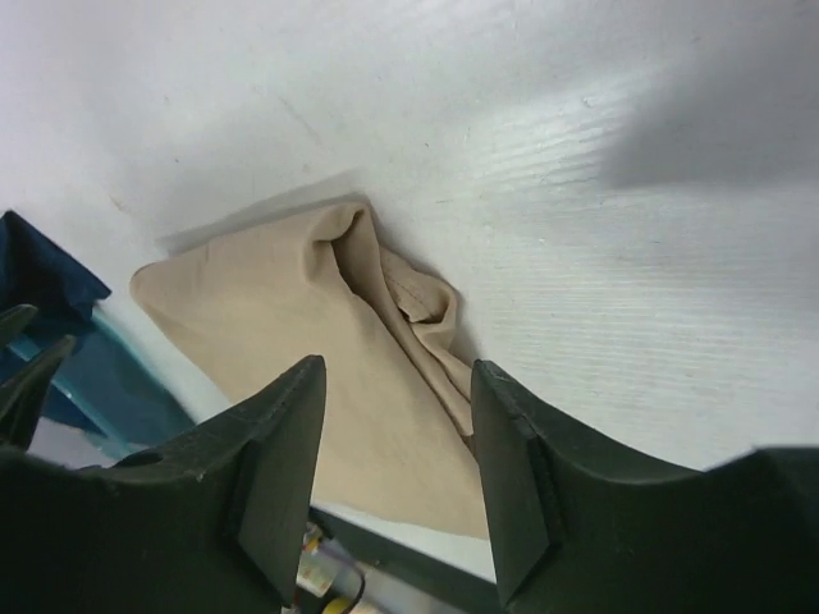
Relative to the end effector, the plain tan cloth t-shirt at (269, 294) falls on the left.
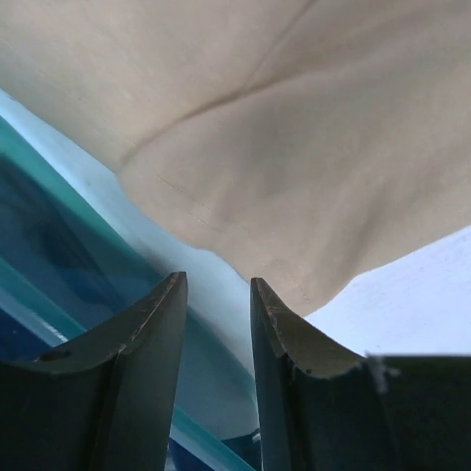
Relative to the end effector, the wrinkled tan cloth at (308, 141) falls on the right.
